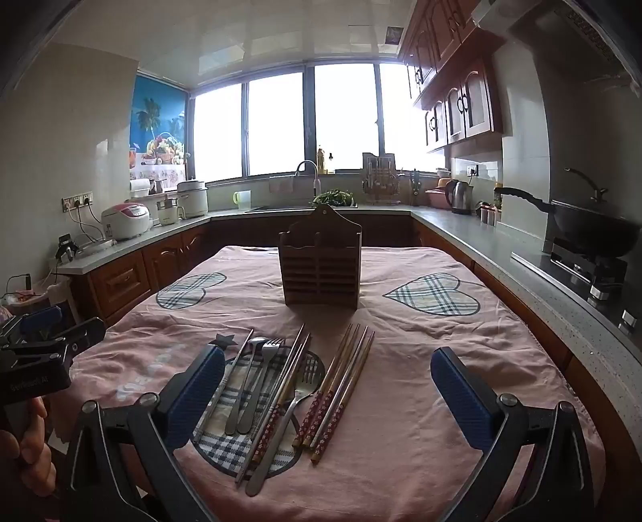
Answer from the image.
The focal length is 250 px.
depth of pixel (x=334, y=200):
1.754m
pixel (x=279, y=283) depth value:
0.573m
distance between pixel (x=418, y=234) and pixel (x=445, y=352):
1.338m
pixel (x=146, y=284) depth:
1.077m
